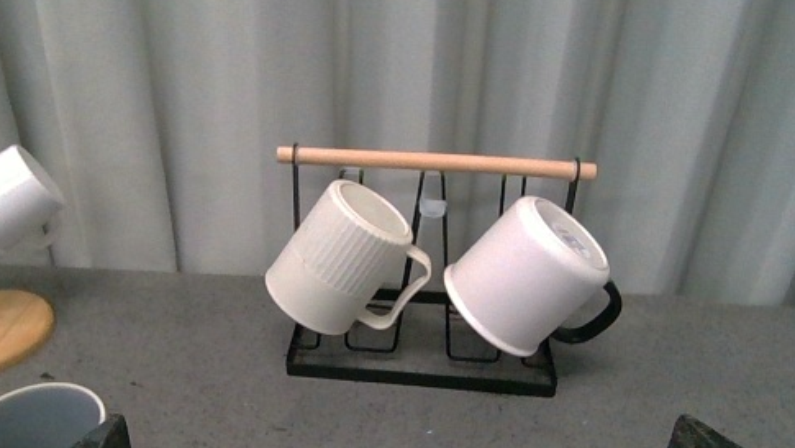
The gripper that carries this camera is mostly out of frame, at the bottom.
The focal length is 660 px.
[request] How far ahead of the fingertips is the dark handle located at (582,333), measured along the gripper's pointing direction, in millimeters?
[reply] Approximately 347 mm.
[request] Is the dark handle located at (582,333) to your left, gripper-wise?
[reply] No.
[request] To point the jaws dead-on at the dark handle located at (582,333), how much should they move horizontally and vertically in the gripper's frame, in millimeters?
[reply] Right by 185 mm, down by 218 mm.
